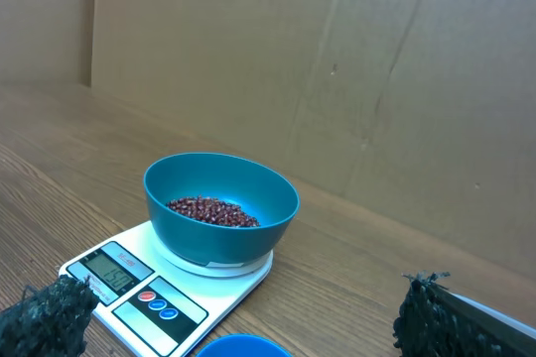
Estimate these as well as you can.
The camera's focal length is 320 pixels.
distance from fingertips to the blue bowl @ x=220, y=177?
Estimated at 33.7 centimetres.
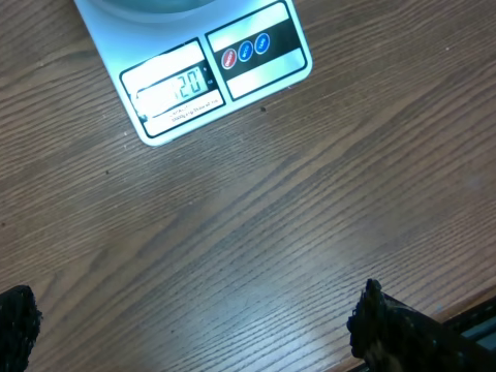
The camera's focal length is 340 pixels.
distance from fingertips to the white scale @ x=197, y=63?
Estimated at 21.1 centimetres.
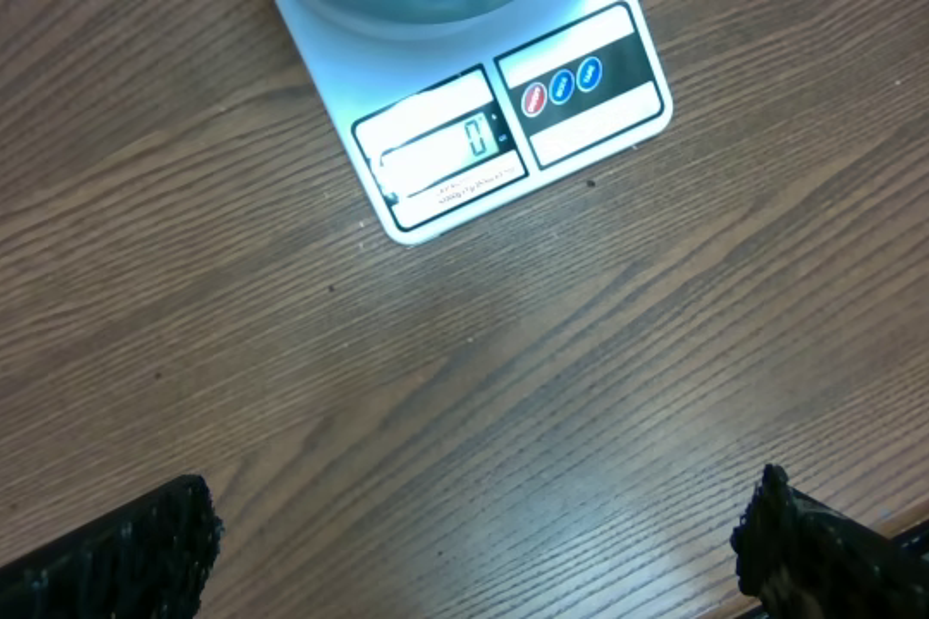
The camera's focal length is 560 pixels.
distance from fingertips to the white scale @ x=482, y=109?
Estimated at 20.9 centimetres.
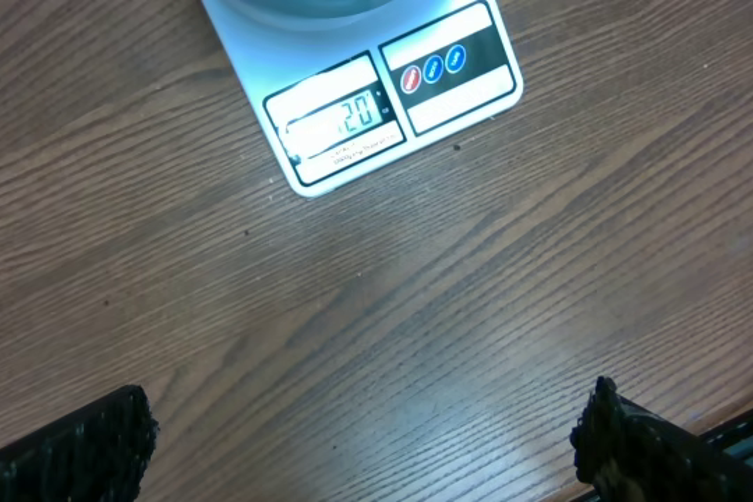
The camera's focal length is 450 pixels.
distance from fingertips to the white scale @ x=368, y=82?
Estimated at 21.2 centimetres.
